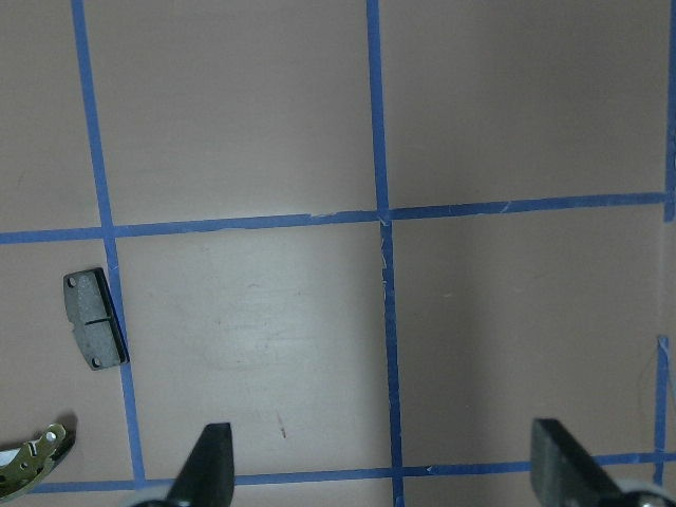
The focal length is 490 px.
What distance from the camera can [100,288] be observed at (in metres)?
0.427

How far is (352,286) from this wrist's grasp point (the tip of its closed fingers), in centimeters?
27.1

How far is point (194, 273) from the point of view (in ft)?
1.411

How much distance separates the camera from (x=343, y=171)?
416 mm

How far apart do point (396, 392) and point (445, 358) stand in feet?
0.176

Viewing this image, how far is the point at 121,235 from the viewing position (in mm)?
427

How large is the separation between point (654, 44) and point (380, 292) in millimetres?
302

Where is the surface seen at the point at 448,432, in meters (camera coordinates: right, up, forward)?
(0.098, -0.162, 0.448)

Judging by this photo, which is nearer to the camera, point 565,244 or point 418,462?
point 565,244

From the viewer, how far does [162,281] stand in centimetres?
43.2

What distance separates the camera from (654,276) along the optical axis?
42.4cm

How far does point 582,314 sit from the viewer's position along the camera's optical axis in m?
0.430

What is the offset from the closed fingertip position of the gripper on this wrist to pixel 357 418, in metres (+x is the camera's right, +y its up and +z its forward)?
(0.003, -0.092, 0.287)

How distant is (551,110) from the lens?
1.330ft

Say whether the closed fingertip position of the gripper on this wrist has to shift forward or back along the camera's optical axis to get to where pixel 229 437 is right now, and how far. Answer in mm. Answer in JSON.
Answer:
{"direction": "back", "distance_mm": 19}

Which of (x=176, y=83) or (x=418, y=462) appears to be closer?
(x=176, y=83)

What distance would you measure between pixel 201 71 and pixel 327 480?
1.249 ft

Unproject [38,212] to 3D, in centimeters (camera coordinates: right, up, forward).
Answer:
(-26.2, 3.7, 42.4)

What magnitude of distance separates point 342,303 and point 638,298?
10.17 inches

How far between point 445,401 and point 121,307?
30.2 cm

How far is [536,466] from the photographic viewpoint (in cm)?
14.2

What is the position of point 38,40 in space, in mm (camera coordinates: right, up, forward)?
(-251, 178, 404)

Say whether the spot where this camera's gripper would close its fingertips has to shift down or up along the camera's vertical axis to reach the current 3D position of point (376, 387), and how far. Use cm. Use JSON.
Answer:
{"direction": "down", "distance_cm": 6.2}

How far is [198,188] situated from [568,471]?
0.365m

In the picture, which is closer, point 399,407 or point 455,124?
point 455,124
